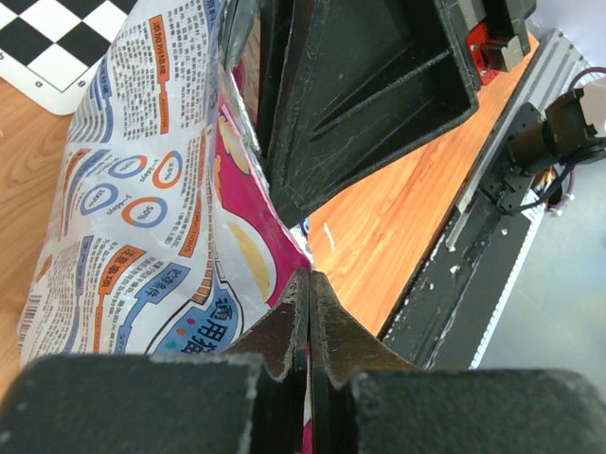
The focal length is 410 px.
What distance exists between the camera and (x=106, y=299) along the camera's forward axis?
0.610 feet

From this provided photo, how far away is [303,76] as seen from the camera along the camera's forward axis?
0.120 metres

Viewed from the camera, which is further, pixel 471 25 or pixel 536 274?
pixel 536 274

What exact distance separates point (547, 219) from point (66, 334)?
0.634m

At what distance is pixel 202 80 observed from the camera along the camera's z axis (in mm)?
231

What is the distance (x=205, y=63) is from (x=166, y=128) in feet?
0.153

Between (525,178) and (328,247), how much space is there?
1.125ft

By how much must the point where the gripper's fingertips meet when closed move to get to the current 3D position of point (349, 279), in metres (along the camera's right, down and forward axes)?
(0.051, 0.040, 0.313)

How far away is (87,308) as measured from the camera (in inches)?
7.78

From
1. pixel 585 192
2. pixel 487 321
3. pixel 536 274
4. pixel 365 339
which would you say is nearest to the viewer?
pixel 365 339

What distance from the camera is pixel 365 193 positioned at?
495 millimetres

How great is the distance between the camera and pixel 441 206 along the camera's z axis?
53.6 cm

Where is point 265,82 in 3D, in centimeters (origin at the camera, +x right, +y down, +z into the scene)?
(-1.3, -4.9, 14.1)

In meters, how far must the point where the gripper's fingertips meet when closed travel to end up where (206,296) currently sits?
0.065

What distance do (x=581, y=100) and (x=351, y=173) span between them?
1.566 feet

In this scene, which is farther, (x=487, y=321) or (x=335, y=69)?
(x=487, y=321)

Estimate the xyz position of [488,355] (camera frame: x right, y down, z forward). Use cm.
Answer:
(23.5, 16.3, 51.0)

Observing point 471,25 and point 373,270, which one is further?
point 373,270

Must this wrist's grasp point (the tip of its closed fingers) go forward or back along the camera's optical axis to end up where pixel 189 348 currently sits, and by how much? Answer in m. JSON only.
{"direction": "forward", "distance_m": 0.022}

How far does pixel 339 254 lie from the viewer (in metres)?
0.464

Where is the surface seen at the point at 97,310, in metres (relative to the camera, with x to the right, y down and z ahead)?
(-0.094, 0.039, 0.189)

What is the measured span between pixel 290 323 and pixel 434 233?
464mm

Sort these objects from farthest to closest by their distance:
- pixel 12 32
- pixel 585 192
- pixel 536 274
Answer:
pixel 585 192, pixel 536 274, pixel 12 32

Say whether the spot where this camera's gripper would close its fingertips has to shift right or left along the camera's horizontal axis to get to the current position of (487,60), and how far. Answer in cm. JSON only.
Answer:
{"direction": "right", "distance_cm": 5.6}

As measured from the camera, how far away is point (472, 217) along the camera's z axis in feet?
1.810

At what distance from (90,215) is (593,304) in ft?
2.249

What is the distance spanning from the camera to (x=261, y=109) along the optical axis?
144 mm
